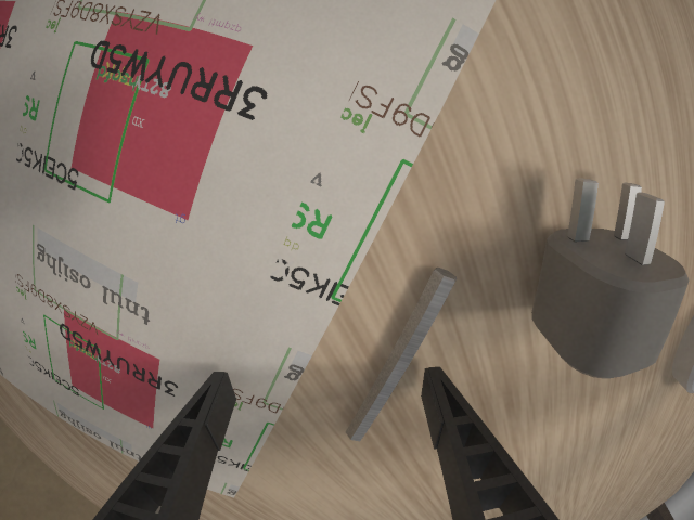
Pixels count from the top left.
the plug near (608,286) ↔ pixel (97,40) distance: 6.3 inches
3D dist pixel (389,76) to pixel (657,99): 4.2 inches
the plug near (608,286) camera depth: 2.4 inches
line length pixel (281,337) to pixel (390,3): 4.2 inches
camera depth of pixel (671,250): 4.0 inches
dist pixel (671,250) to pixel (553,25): 4.5 inches
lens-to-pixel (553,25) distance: 2.7 inches
